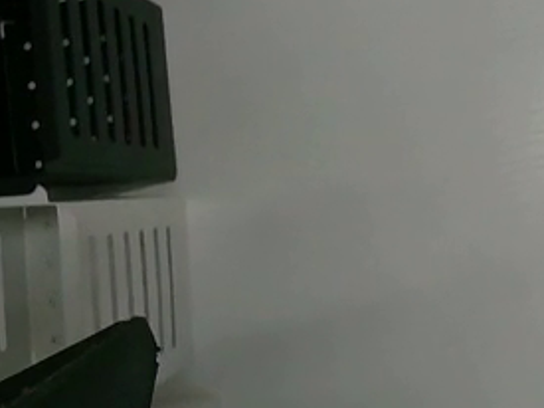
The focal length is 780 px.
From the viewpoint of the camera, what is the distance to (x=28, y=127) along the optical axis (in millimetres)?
362

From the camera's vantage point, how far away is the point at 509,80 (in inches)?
12.24

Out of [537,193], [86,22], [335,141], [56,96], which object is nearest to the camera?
[56,96]

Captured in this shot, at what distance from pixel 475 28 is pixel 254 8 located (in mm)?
94

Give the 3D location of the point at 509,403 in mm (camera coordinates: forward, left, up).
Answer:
(313, -100, -84)

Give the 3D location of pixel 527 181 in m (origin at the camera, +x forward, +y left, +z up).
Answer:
(0.310, -0.105, 0.010)

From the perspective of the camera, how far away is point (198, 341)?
348 mm

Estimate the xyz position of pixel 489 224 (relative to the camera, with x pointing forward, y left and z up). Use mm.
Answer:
(314, -90, -8)

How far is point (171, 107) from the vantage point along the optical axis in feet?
1.142

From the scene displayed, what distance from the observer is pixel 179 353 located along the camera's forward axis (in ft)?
1.099

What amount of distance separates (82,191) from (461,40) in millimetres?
160

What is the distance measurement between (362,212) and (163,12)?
121 millimetres

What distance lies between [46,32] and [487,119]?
0.169 m

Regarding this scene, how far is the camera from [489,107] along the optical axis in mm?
313

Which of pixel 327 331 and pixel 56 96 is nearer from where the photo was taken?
pixel 56 96

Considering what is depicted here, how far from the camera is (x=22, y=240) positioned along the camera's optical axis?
0.367 metres

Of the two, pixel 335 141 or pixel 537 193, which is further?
pixel 335 141

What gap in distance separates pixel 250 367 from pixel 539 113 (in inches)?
6.47

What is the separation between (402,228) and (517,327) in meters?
0.064

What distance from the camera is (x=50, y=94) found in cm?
24.9

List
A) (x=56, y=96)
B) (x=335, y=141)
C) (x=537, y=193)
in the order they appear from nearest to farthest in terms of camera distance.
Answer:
(x=56, y=96)
(x=537, y=193)
(x=335, y=141)

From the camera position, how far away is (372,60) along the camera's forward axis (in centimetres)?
32.5
